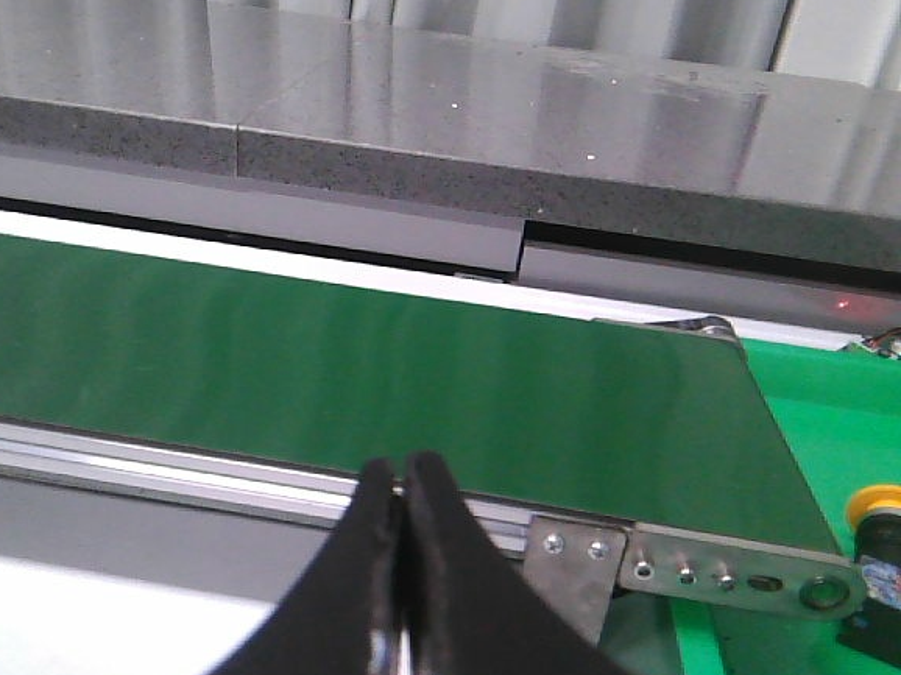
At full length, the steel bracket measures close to 83 mm.
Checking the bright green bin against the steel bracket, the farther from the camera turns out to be the bright green bin.
